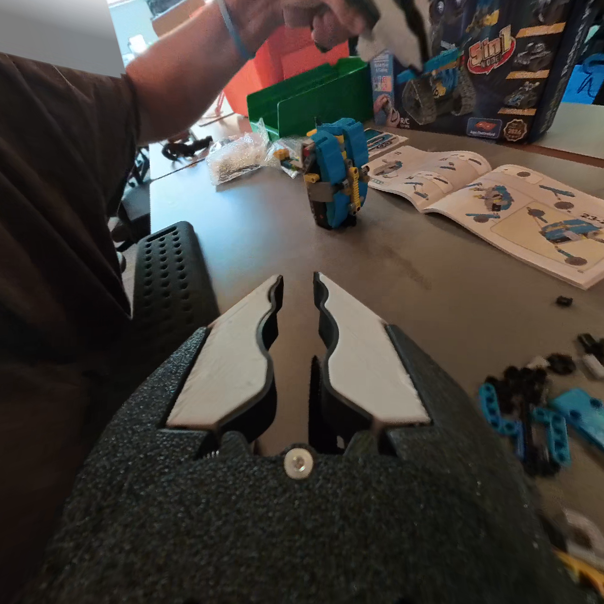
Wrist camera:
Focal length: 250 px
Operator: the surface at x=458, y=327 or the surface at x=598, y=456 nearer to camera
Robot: surface at x=598, y=456
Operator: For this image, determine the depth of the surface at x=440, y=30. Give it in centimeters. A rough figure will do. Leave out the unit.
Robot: 38
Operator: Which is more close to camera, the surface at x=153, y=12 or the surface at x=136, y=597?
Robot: surface at x=136, y=597
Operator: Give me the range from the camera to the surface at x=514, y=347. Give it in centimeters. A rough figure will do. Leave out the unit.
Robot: 20
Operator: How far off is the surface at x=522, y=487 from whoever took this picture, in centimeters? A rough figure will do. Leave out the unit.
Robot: 15
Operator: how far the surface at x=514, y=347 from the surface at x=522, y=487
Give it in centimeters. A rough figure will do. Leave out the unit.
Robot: 10
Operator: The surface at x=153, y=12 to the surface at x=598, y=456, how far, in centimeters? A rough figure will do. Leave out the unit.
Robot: 675
